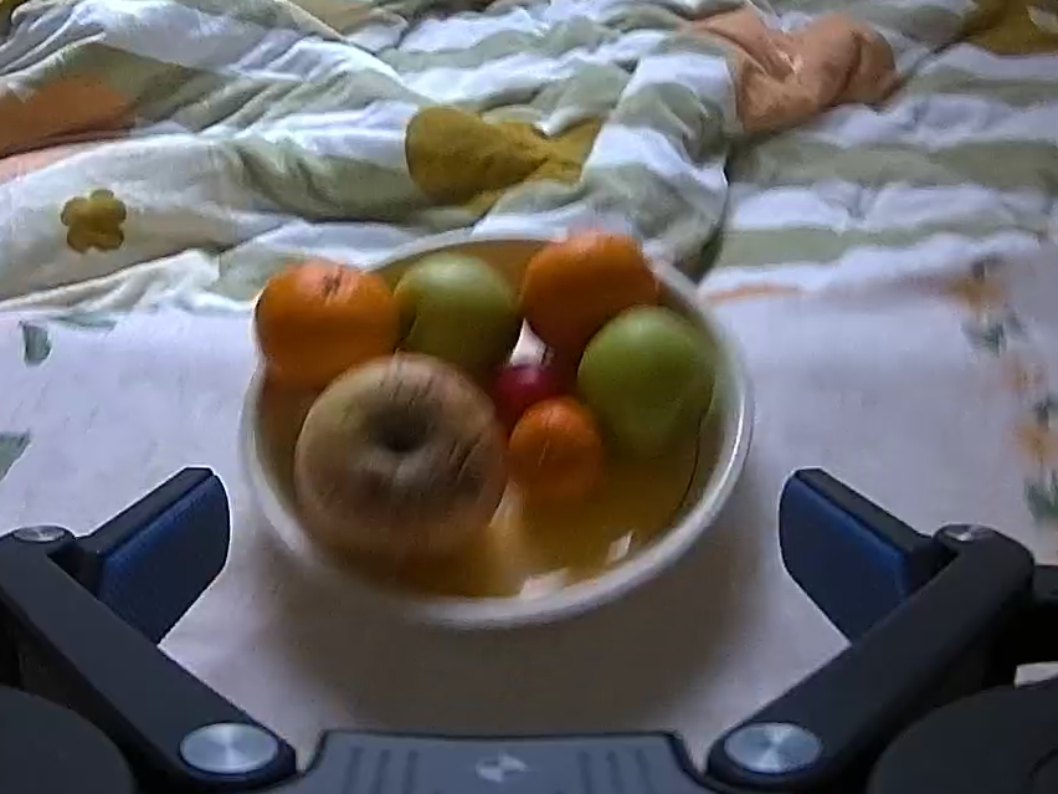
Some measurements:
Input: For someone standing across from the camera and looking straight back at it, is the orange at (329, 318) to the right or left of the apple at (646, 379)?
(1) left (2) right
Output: 2
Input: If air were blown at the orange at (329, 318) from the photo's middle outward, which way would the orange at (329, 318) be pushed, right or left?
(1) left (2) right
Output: 1
